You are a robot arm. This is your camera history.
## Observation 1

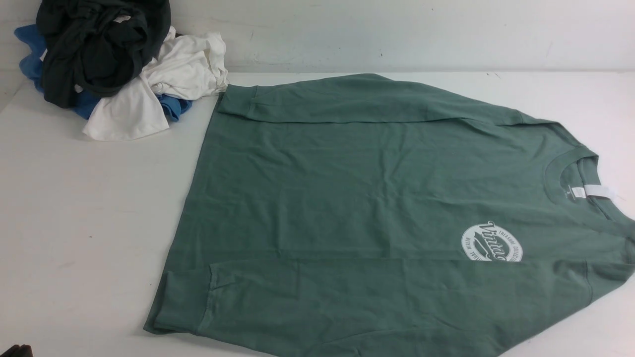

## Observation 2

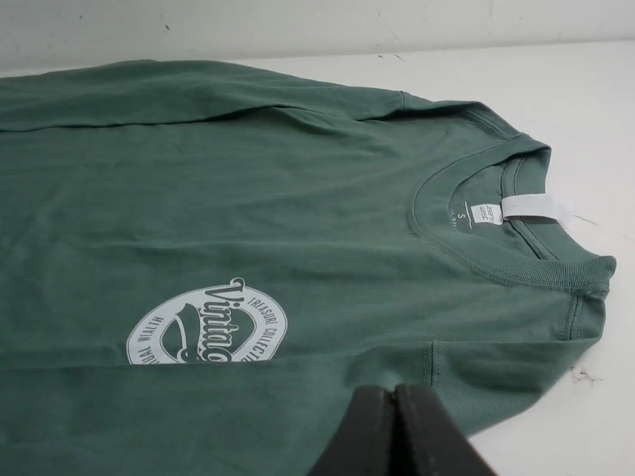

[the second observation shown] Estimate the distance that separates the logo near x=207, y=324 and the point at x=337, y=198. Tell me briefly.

Best guess: 14.7 cm.

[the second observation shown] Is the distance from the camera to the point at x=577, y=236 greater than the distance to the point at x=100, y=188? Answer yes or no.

No

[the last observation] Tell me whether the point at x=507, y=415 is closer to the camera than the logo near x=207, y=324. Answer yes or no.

Yes

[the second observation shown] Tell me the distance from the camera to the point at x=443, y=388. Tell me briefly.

31.8 cm or so.

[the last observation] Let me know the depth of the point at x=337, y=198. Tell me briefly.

The camera is 47.5 cm from the point at x=337, y=198.

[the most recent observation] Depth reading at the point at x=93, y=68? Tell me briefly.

Looks like 64.4 cm.

